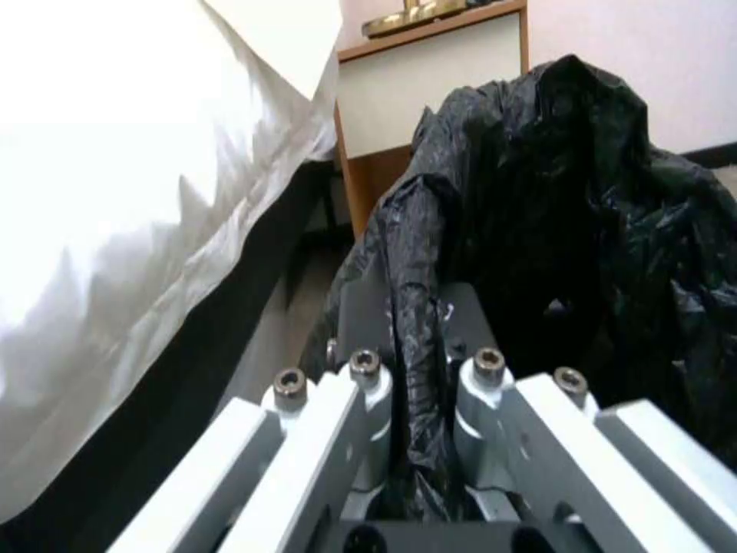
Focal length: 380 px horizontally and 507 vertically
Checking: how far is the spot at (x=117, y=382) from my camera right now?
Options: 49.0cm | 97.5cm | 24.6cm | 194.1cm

24.6cm

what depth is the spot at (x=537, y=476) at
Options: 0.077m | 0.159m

0.077m

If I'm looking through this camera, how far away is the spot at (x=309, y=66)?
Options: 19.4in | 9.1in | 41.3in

19.4in

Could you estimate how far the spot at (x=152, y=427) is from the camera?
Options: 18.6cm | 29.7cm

29.7cm

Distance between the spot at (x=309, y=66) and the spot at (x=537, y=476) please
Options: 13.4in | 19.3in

19.3in

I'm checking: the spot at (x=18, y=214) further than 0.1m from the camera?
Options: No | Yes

Yes

